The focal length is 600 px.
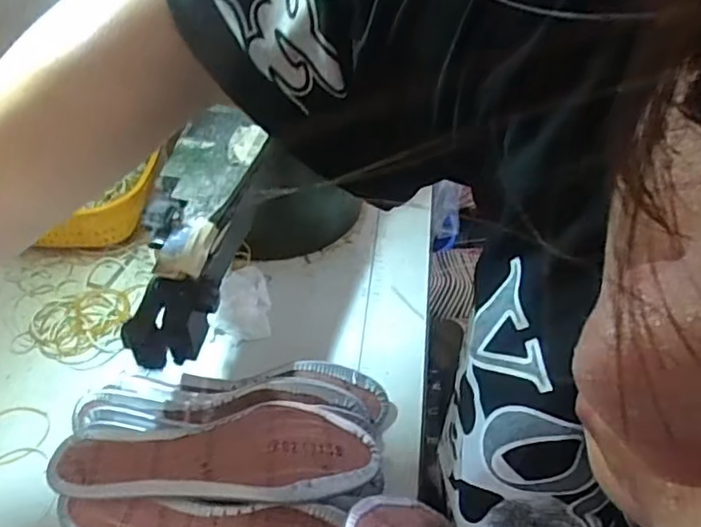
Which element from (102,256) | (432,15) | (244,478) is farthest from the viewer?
(102,256)

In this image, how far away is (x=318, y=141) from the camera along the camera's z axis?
301 mm

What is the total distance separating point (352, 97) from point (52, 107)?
5.67 inches

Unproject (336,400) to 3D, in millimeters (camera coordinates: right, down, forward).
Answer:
(-12, 115, 489)

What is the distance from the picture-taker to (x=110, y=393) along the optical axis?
0.493 meters

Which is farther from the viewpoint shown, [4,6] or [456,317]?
[456,317]

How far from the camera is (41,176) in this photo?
0.304m

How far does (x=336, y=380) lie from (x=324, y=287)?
0.515 ft

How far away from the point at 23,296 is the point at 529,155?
56.4cm

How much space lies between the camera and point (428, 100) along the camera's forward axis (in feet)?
0.845

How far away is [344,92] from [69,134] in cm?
14.0

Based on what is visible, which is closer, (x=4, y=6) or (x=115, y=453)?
(x=115, y=453)

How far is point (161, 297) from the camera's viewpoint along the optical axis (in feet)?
1.335

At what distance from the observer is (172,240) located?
0.413 meters

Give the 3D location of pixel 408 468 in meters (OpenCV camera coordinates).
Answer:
(0.048, 0.173, 0.493)

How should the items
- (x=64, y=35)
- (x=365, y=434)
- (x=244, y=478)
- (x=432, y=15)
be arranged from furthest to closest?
1. (x=365, y=434)
2. (x=244, y=478)
3. (x=64, y=35)
4. (x=432, y=15)

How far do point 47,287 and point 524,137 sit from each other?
55.4 centimetres

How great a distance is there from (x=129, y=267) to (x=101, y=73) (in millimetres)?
398

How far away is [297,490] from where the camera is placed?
40.0 cm

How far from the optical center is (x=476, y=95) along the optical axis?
0.234 metres

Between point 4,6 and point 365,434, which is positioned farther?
point 4,6

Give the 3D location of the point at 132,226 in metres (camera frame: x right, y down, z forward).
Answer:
(-0.237, -0.039, 0.639)

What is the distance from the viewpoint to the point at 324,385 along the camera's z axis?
49.8cm
